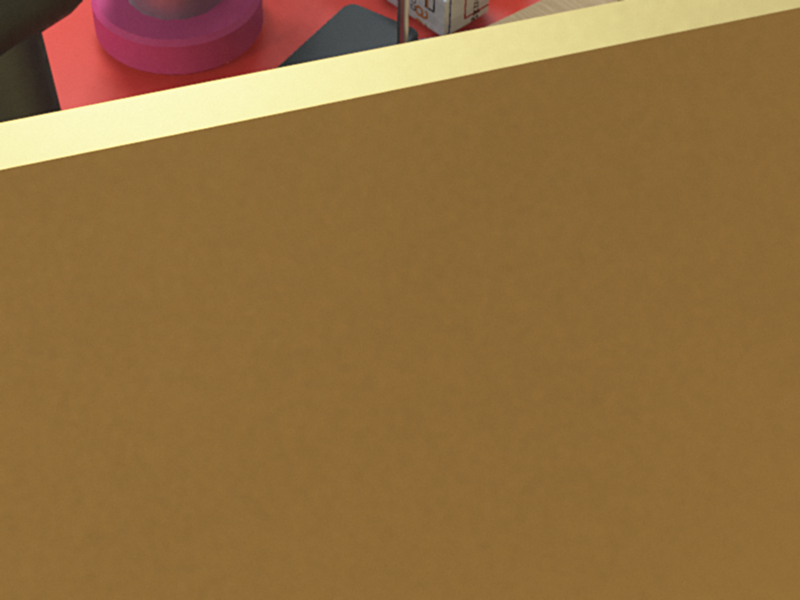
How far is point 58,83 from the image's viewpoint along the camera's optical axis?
136.7 centimetres

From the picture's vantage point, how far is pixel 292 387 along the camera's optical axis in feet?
2.02

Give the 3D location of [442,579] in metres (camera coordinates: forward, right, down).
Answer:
(0.738, 0.018, 0.118)

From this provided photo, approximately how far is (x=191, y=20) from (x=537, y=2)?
282 mm

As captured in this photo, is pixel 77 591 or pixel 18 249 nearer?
pixel 18 249

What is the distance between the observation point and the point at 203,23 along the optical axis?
1.36 m

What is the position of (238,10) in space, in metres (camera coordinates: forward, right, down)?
(1.376, -0.127, -0.228)

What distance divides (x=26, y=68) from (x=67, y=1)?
0.03 m

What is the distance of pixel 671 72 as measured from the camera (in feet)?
1.85

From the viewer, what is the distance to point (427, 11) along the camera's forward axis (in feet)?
4.61

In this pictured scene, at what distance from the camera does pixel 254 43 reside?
1404 mm

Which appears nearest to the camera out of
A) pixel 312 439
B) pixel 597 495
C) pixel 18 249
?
pixel 18 249

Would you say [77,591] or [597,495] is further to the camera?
[597,495]

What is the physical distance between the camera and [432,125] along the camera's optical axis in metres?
0.55

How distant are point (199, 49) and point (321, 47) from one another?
97 mm

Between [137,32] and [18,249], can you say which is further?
[137,32]

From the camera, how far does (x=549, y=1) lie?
142.6cm

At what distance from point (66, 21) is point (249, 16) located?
0.520 feet

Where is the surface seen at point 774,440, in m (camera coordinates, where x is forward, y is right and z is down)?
(0.743, 0.159, 0.060)

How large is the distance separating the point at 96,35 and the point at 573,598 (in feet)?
2.54

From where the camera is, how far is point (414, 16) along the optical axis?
1.42m

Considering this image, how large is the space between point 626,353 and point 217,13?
30.88 inches

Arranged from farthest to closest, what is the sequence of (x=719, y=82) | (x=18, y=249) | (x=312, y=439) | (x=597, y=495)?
(x=597, y=495), (x=312, y=439), (x=719, y=82), (x=18, y=249)
